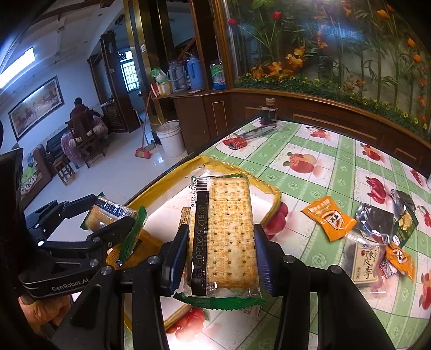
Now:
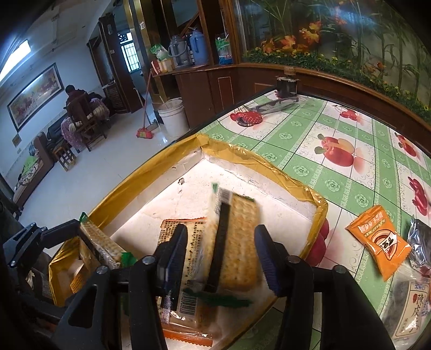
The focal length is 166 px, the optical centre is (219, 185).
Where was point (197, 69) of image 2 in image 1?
[193, 93]
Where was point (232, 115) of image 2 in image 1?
[224, 141]
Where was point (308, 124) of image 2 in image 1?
[281, 145]
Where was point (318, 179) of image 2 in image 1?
[283, 182]
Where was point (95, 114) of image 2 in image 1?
[95, 131]
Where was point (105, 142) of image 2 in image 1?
[104, 159]
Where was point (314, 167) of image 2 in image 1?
[281, 175]
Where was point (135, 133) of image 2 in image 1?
[134, 152]
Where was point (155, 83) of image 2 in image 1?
[154, 105]
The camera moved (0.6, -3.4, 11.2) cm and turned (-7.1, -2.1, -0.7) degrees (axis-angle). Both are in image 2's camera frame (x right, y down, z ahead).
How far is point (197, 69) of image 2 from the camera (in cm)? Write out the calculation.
Same point in image 1: (193, 93)
Lens distortion: too large to triangulate
Depth by eye ≈ 111.0 cm
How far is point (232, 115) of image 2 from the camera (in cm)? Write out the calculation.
Same point in image 1: (224, 141)
Lens distortion: too large to triangulate
Depth by eye ≈ 31.7 cm
